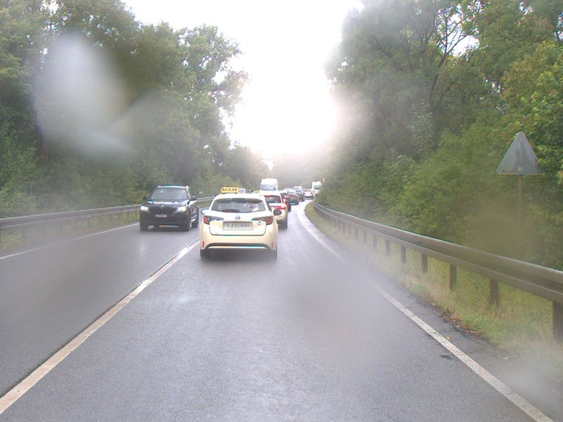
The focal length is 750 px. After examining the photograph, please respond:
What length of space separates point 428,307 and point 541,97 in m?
6.34

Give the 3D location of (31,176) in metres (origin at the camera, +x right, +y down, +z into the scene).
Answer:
(-10.80, -1.43, 32.31)

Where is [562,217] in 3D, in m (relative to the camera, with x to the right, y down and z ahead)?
(4.62, 0.10, 12.51)

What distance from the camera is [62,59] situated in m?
34.4

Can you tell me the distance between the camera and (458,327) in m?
8.71

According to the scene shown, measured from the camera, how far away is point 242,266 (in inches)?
623

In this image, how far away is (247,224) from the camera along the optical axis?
16.0 metres

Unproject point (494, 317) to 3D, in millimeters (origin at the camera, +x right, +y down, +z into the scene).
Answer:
(2442, 1162, 8762)

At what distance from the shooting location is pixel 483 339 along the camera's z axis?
26.5ft

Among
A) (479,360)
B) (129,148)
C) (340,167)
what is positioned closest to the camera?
(479,360)

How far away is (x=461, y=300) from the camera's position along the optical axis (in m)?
10.2

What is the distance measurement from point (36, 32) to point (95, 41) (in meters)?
11.7

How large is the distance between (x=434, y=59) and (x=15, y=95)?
18.2 metres

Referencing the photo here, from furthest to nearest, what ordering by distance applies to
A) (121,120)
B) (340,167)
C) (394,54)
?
(340,167) > (121,120) > (394,54)

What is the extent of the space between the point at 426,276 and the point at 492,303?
11.3ft

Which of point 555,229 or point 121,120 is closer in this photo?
point 555,229

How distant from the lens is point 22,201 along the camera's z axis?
26289 millimetres

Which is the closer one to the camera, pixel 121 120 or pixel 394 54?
pixel 394 54

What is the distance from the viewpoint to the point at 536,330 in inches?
312

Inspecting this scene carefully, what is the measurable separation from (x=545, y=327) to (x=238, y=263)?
872 cm

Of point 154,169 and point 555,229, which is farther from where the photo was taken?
point 154,169

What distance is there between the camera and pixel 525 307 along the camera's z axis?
10340 mm

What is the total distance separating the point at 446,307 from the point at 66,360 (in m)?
5.03
